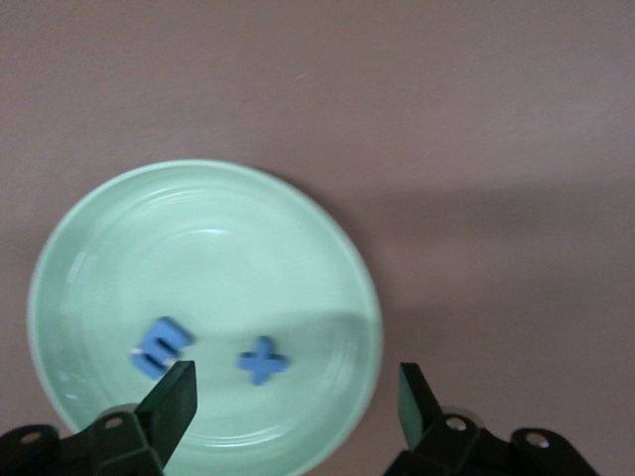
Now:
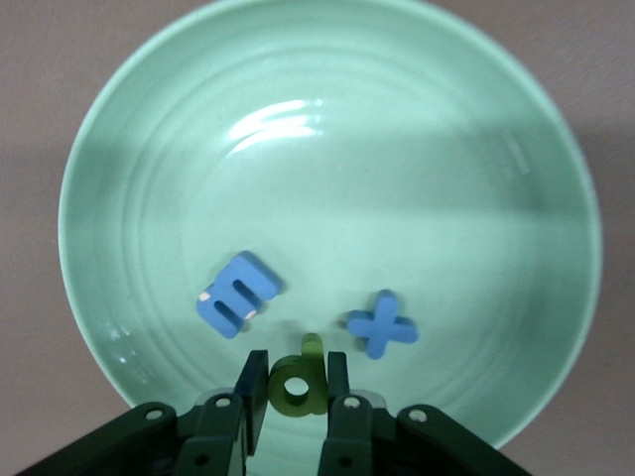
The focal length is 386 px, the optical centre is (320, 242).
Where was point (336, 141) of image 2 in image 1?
[221, 241]
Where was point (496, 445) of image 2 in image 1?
[336, 438]
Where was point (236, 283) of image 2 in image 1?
[158, 339]
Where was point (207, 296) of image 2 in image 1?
[138, 350]
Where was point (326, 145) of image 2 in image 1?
[215, 243]
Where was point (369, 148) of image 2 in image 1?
[242, 244]
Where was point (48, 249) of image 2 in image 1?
[18, 322]
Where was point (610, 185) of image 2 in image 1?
[395, 260]
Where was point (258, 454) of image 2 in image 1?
[177, 468]
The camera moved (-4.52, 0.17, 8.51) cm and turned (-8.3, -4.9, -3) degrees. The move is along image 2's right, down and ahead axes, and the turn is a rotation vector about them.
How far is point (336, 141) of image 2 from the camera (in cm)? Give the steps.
Match in image 1: (221, 241)
Lens distortion: small
Without the rotation = (221, 241) rotated by (8.3, 4.9, 3) degrees = (256, 181)
Parallax in x = 256 - 336 = -80 px
Pixels from centre = 256 - 320 = -64 px
Depth = (focal length * move right - pixels from centre * move ahead) / parallax = (386 * (-4.52) - (-64) * 8.51) / (-80) = (-1744.72 - (-544.64)) / (-80) = -1200.08 / (-80) = 15.0 cm
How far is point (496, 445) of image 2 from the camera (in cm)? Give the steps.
Match in image 1: (336, 438)
Lens distortion: small
Without the rotation = (336, 438) rotated by (8.3, 4.9, 3) degrees = (359, 374)
Parallax in x = 359 - 496 = -137 px
Pixels from centre = 359 - 320 = 39 px
Depth = (focal length * move right - pixels from centre * move ahead) / parallax = (386 * (-4.52) - 39 * 8.51) / (-137) = (-1744.72 - 331.89) / (-137) = -2076.61 / (-137) = 15.2 cm
